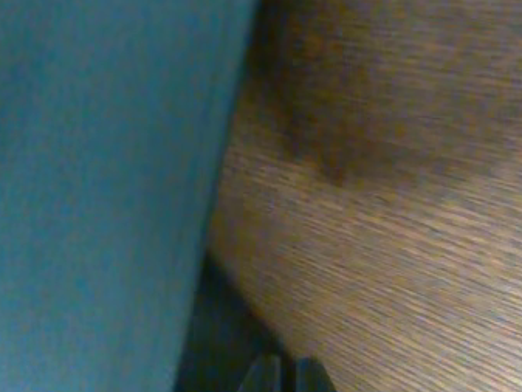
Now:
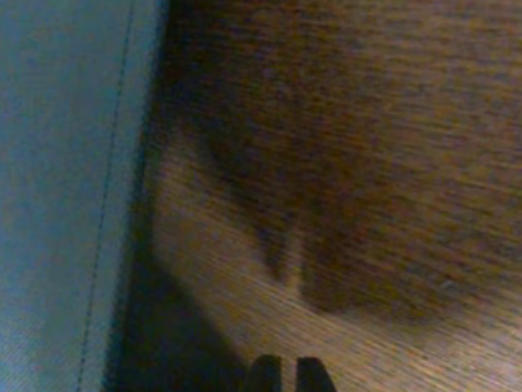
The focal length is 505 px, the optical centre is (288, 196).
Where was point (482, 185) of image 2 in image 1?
[459, 159]
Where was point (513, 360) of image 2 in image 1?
[479, 291]
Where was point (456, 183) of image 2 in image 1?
[441, 158]
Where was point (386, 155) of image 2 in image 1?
[392, 139]
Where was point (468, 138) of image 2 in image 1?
[450, 126]
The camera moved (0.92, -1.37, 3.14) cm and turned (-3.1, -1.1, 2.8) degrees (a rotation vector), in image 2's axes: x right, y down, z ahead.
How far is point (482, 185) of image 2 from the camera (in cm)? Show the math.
Same point in image 1: (459, 159)
Lens distortion: small
Corrected for the turn = (459, 159) rotated by (3.1, 1.1, -2.8) degrees = (468, 122)
Disparity in y = 122 - 185 = -63 px
Pixels from centre = 122 - 196 = -74 px
Depth = (focal length × move down - pixels from centre × move ahead) / disparity = (505 × (-1.37) - (-74) × 3.14) / (-63) = (-691.85 - (-232.36)) / (-63) = -459.49 / (-63) = 7.3 cm
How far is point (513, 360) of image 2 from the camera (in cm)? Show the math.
Same point in image 1: (479, 291)
Lens distortion: small
Corrected for the turn = (479, 291) rotated by (3.1, 1.1, -2.8) degrees = (492, 254)
Disparity in y = 254 - 360 = -106 px
Pixels from centre = 254 - 196 = 58 px
Depth = (focal length × move down - pixels from centre × move ahead) / disparity = (505 × (-1.37) - 58 × 3.14) / (-106) = (-691.85 - 182.12) / (-106) = -873.97 / (-106) = 8.2 cm
